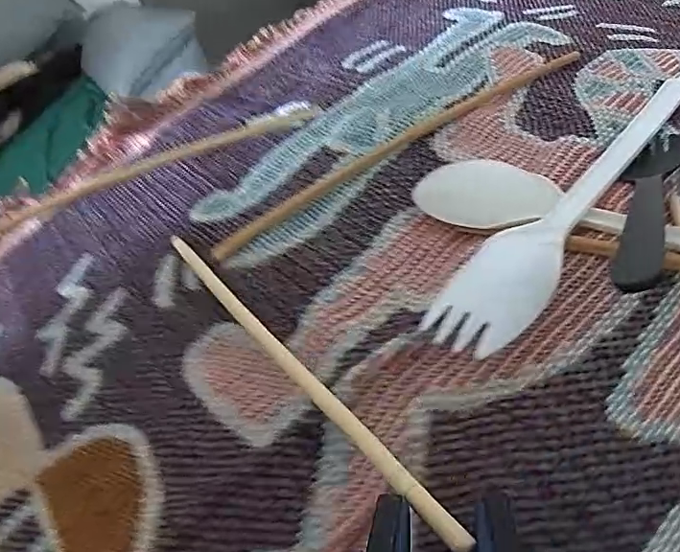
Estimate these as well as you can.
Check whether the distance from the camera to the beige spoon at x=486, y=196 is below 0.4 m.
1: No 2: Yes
2

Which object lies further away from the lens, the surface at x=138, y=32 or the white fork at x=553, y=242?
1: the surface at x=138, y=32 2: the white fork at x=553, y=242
1

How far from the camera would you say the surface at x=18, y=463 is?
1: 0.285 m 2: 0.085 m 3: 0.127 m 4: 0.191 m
4

